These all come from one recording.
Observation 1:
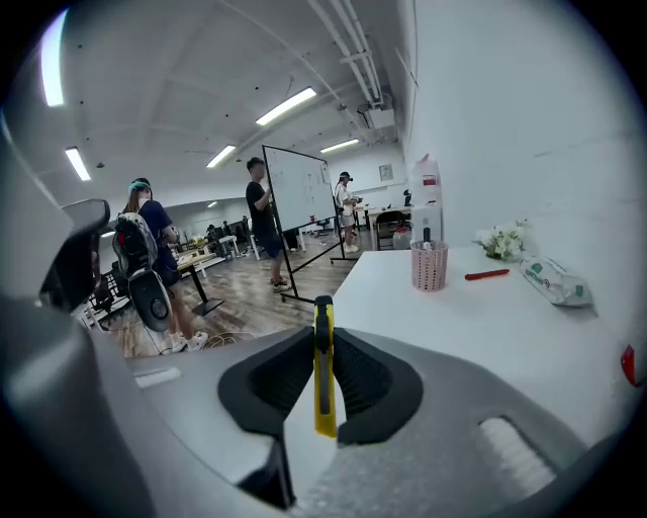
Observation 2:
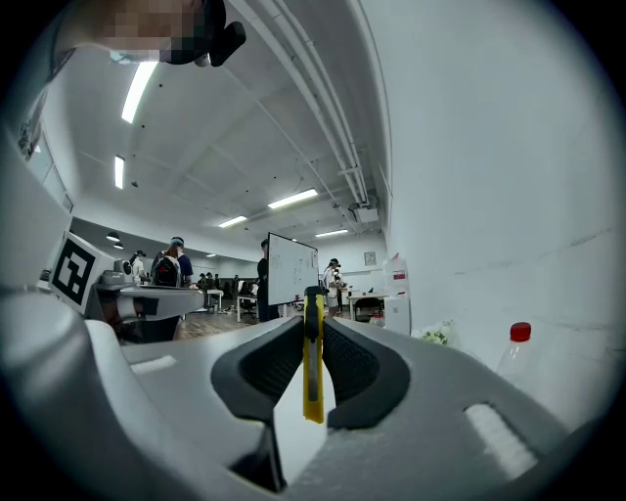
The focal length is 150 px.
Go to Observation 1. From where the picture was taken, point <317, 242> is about 16 feet away.
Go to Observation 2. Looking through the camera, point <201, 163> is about 9 feet away.
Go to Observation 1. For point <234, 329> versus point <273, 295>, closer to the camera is point <234, 329>.
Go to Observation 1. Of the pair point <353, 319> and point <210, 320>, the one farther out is point <210, 320>.
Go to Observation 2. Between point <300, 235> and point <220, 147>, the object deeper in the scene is point <300, 235>.
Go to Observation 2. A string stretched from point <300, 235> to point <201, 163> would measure 13 feet.
